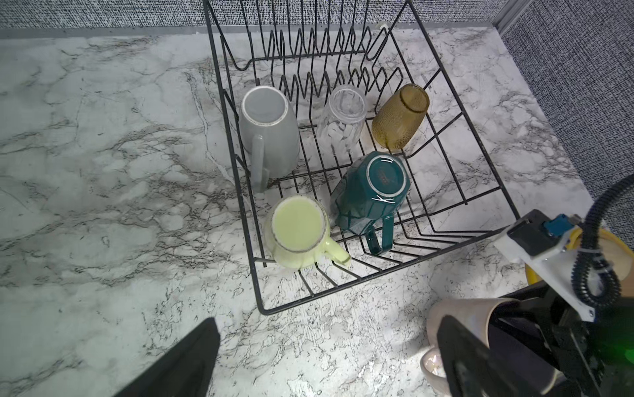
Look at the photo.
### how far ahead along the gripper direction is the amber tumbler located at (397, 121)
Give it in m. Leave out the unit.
0.293

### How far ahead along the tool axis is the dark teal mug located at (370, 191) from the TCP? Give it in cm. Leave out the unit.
15.5

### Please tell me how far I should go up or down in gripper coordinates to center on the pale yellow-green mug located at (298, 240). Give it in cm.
down: 3.2

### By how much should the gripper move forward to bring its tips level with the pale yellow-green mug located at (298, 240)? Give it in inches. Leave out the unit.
4.0

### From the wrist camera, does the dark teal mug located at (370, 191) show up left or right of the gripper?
right

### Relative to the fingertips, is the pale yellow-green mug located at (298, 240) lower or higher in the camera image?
higher

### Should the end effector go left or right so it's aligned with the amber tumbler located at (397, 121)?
right

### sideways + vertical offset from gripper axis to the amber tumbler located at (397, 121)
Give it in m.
right: 0.113 / up: 0.037

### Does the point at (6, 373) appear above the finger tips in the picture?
no

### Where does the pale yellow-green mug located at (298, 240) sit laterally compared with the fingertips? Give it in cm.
left: 2.3

